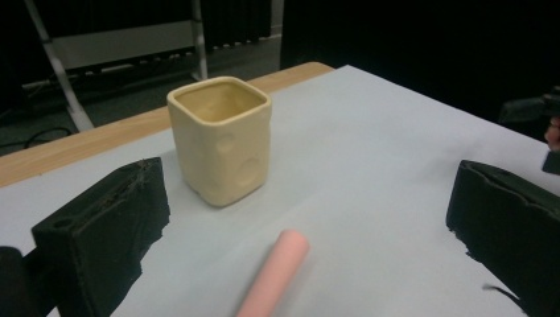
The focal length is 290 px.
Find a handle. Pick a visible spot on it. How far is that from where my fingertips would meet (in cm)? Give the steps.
Where the fingertips would meet: pixel (304, 177), depth: about 11.4 cm
Handle: pixel (275, 274), depth: about 23.0 cm
Ahead = object depth - fingertip depth = 23.0 - 11.4 = 11.6 cm
Right of the fingertips: about -1.3 cm
Down from the fingertips: about 8.5 cm
Total distance = sqrt(ahead^2 + right^2 + down^2) = sqrt(11.6^2 + (-1.3)^2 + 8.5^2) = 14.4 cm
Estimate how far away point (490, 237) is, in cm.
7.5
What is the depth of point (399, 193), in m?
0.35
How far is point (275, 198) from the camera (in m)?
0.33
